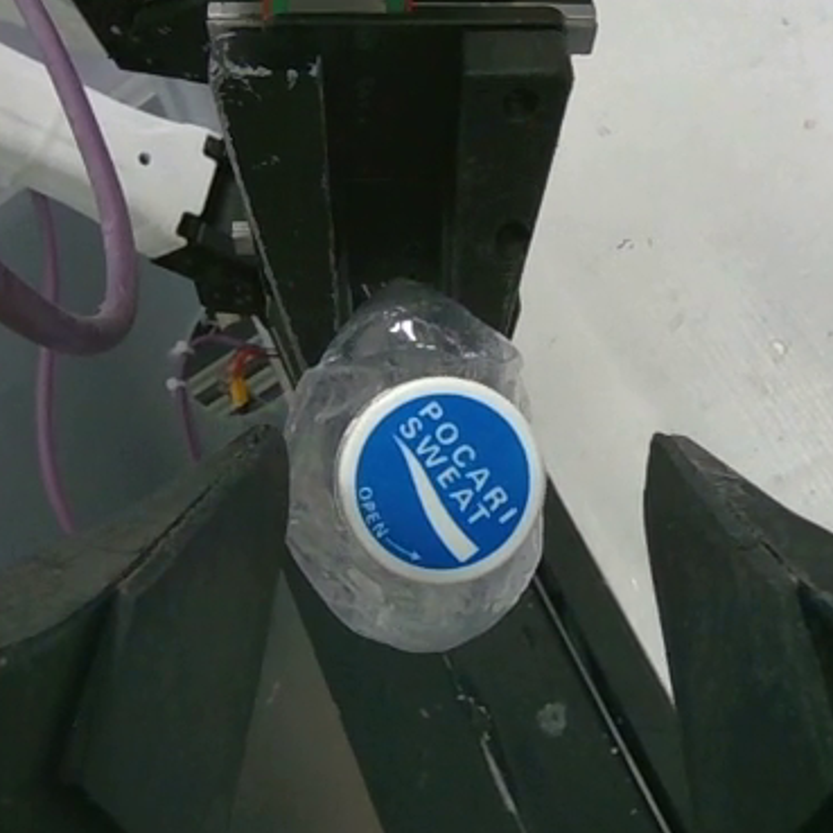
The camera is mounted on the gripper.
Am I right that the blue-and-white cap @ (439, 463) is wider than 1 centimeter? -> yes
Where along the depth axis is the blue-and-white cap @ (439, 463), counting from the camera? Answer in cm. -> 13.3
